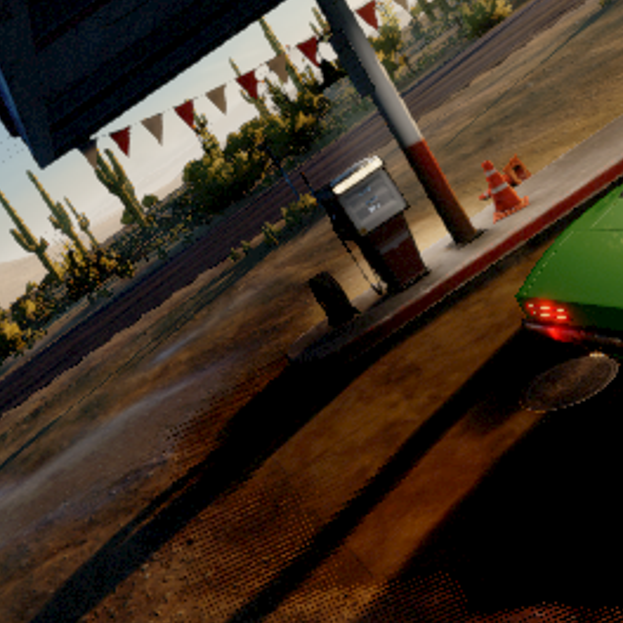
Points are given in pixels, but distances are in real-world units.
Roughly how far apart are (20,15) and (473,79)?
1913 cm

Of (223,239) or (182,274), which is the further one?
(223,239)

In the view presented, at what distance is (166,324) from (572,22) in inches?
487

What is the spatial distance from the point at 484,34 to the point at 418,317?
24980mm

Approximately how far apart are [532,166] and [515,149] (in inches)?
60.2

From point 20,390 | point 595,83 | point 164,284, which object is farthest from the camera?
point 164,284

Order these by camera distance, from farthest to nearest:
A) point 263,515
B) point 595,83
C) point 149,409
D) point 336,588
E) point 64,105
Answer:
point 595,83
point 149,409
point 64,105
point 263,515
point 336,588

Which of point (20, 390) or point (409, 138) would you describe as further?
point (20, 390)

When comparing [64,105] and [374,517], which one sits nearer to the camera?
[374,517]

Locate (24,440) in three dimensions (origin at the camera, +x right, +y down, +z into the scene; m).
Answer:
(-5.96, 2.68, 14.78)

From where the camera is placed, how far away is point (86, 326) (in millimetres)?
24812

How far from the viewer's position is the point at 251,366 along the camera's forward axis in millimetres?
10977

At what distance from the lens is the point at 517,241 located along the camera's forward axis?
31.0 ft

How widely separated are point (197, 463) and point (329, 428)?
196cm

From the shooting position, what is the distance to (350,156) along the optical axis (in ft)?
73.9

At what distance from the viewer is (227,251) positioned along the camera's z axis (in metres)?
20.5

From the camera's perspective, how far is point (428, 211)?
13.1m

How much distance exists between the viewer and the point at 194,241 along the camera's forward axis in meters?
28.7

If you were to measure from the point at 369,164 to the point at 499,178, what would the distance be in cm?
175

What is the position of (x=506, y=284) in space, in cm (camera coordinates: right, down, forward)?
(194, -25, 863)

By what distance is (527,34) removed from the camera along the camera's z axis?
2315cm

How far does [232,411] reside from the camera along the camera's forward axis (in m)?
9.65

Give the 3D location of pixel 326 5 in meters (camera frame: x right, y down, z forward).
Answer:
(0.09, -3.46, 9.21)
